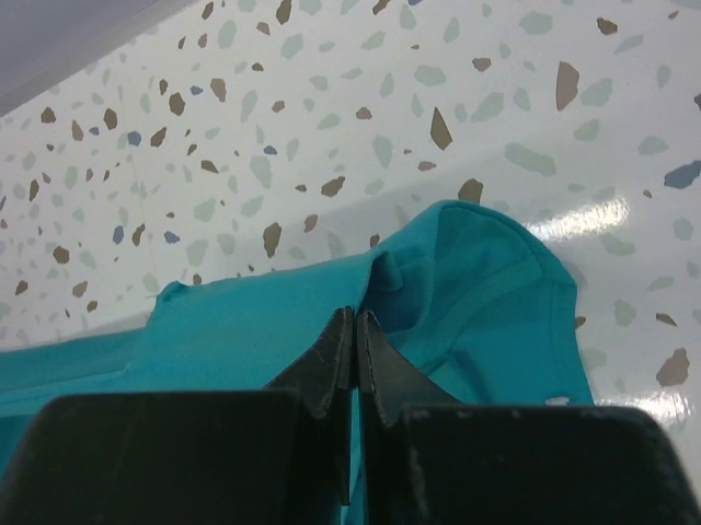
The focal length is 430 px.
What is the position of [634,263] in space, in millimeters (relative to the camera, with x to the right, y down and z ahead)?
(151, -3, 234)

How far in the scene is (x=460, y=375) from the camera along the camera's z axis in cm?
25.4

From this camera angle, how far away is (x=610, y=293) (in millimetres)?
238

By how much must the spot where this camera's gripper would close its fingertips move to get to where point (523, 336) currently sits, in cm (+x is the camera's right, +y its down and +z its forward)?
(9.5, 2.0, 9.6)

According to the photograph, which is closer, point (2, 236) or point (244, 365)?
point (244, 365)

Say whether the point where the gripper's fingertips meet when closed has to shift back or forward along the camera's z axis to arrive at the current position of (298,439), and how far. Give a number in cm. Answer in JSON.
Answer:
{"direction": "back", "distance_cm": 11.0}

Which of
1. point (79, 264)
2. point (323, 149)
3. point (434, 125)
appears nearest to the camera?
point (434, 125)

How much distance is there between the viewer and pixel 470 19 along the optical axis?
0.26 m

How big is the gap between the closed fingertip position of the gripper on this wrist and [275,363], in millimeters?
39

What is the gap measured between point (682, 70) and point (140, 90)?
37.5 cm

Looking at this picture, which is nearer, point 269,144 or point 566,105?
point 566,105

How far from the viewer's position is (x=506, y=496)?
0.096ft

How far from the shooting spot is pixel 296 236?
30.3 centimetres

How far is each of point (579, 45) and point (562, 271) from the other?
5.09 inches

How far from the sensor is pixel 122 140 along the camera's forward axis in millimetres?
357

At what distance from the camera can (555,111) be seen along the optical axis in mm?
246

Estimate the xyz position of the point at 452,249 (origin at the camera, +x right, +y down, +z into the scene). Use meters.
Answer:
(0.054, -0.011, 0.249)

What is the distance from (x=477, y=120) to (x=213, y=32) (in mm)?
214

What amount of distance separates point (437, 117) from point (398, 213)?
0.07 meters

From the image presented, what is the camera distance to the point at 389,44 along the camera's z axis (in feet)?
0.92

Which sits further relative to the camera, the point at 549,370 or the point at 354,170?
the point at 354,170

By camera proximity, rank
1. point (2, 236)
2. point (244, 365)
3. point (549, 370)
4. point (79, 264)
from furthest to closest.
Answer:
point (2, 236) > point (79, 264) > point (549, 370) > point (244, 365)

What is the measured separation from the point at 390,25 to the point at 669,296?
23.3 cm

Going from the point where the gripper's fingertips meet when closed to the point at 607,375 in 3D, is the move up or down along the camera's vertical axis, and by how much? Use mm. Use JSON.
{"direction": "down", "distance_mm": 42}

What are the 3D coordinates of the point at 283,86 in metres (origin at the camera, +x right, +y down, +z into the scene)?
(-0.054, -0.130, 0.306)

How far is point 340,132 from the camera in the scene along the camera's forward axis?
291mm

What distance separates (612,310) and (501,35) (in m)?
0.17
